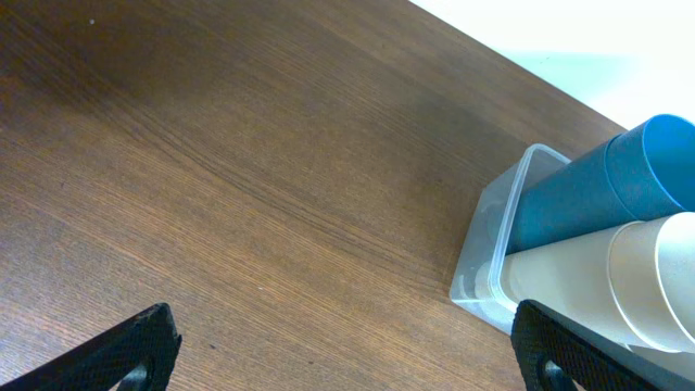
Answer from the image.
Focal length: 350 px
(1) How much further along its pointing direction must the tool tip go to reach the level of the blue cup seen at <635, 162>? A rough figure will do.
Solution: ~17 centimeters
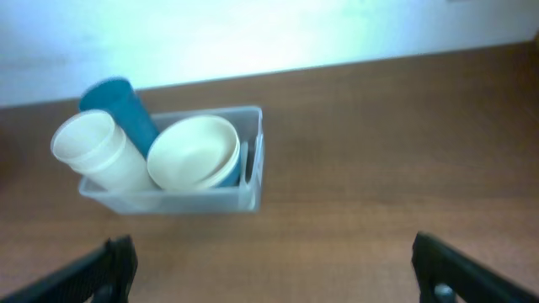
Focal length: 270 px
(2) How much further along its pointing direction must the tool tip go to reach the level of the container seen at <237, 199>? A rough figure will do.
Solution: ~30 centimeters
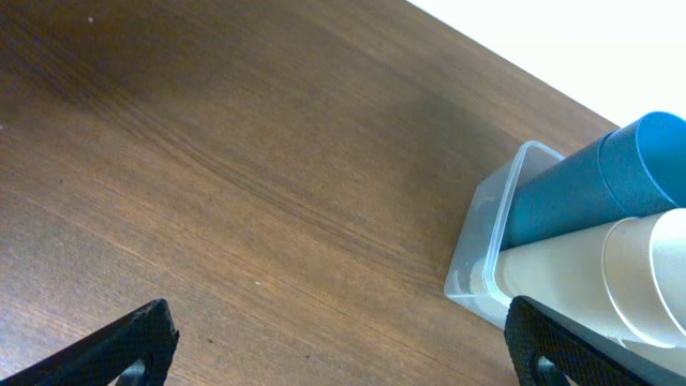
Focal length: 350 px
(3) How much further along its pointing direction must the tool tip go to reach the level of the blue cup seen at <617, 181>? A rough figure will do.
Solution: ~17 centimeters
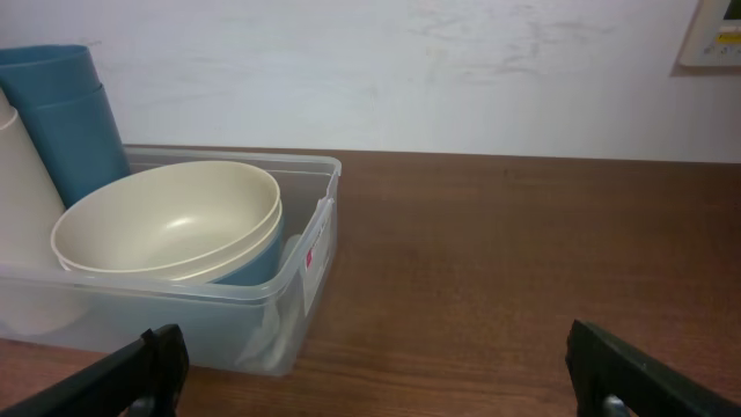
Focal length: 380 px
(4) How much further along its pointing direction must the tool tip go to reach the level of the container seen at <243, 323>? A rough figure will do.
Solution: ~11 centimeters
